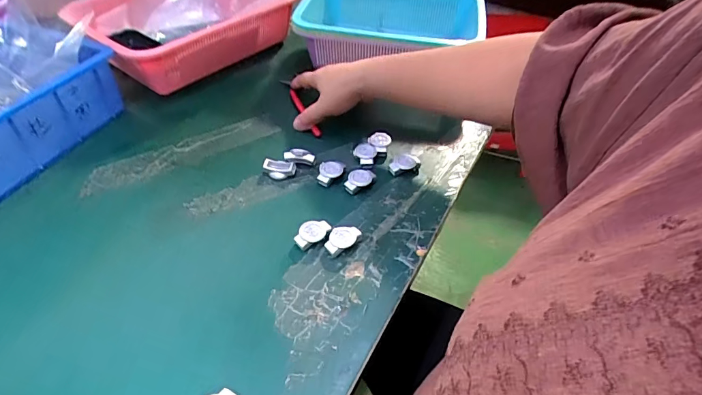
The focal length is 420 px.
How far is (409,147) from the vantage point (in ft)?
1.71

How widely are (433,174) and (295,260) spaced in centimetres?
19.2

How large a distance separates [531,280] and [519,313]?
0.02 metres

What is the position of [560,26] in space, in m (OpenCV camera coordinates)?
(0.172, -0.141, 0.346)

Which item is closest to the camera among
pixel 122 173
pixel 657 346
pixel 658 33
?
pixel 657 346

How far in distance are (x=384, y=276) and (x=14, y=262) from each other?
346mm

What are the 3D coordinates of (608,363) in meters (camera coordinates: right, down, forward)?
(0.096, 0.062, 0.157)

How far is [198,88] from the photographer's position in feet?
1.95

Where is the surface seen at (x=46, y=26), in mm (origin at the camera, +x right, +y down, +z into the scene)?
(-373, -210, 516)

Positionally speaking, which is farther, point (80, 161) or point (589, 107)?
point (80, 161)

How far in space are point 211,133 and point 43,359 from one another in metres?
0.29

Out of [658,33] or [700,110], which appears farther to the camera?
[658,33]

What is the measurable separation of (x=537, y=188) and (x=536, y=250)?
0.15 metres

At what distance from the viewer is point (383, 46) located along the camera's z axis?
542mm

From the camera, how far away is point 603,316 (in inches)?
6.59

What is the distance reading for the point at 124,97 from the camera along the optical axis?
1.803 feet

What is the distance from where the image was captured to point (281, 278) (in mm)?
384

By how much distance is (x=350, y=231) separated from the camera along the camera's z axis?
409 mm

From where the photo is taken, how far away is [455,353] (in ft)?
0.71

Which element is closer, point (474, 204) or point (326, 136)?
point (326, 136)

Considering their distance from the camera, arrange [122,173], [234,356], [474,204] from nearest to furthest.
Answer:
[234,356], [122,173], [474,204]

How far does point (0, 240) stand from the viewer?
15.97 inches

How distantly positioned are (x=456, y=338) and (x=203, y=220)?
0.30 m
